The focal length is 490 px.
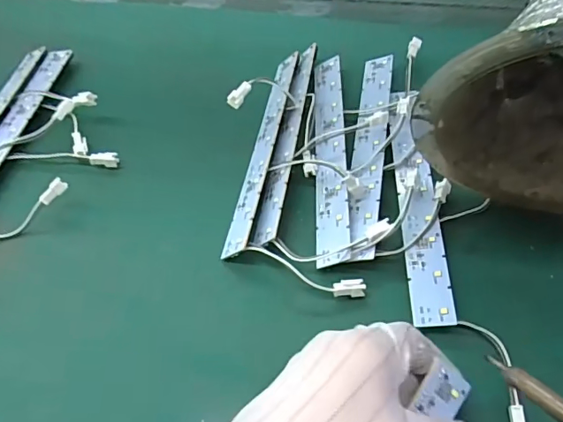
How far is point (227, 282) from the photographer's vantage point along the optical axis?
32.1 centimetres

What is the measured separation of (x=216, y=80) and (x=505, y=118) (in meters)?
0.240

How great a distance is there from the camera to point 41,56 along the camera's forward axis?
0.451 metres

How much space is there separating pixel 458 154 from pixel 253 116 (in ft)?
0.553

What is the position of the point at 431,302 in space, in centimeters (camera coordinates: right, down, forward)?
(8.8, 5.4, 28.4)

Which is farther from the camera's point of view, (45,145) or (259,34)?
(259,34)

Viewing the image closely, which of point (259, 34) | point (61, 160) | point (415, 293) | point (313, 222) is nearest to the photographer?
point (415, 293)

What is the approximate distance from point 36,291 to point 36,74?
20.5 centimetres

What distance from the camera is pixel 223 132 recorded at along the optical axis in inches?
15.43

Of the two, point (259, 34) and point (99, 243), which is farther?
point (259, 34)

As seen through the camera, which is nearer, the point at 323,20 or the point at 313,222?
the point at 313,222

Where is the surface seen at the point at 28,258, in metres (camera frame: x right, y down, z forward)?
(-0.168, 0.032, 0.342)

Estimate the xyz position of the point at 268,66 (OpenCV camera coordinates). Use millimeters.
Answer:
(-11, -129, 441)

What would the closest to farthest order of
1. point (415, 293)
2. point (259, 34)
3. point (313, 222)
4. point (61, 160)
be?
point (415, 293) → point (313, 222) → point (61, 160) → point (259, 34)

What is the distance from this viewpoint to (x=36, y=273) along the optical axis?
13.22 inches

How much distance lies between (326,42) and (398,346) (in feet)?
1.031

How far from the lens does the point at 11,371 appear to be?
29.8 centimetres

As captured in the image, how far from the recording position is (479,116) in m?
0.297

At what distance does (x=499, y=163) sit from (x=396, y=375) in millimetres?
169

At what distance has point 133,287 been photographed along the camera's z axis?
1.072ft

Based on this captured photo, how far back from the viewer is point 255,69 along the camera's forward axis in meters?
0.439

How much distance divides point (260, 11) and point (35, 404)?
1.276 feet

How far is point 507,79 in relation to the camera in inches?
11.70
